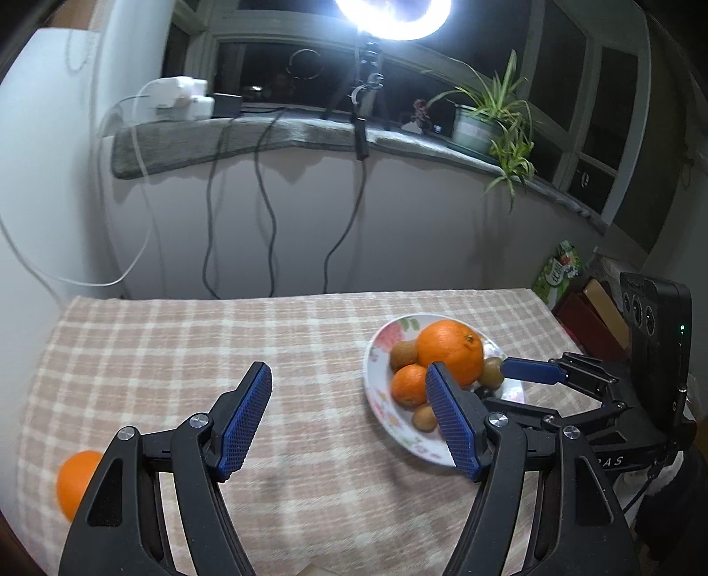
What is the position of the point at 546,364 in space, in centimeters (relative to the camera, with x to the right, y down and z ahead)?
(16.3, 5.8, 17.7)

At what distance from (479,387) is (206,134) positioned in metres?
0.48

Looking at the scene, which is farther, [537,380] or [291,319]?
[291,319]

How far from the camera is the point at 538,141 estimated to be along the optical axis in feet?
4.00

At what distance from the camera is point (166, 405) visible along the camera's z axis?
0.619ft

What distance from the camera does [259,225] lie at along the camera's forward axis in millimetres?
444

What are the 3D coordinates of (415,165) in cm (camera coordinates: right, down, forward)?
(11.9, -23.2, 44.1)

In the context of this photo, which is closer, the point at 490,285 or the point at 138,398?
the point at 138,398

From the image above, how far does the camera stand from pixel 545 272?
29.33 inches

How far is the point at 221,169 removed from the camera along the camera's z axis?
35.8 cm

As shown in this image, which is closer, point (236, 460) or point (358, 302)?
point (236, 460)

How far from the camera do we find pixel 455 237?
578 millimetres

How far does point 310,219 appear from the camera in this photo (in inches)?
18.24

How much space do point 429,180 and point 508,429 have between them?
1.602ft

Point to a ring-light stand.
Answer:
[367, 92]

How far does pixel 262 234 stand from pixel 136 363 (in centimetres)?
31.0

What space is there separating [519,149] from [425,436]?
18.79 inches

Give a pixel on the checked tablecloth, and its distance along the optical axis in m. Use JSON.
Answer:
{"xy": [198, 345], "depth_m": 0.247}

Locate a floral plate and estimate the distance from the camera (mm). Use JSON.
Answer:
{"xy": [376, 398], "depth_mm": 211}

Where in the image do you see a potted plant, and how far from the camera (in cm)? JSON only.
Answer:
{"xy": [490, 118], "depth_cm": 43.9}

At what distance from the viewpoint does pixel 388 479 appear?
0.606 ft
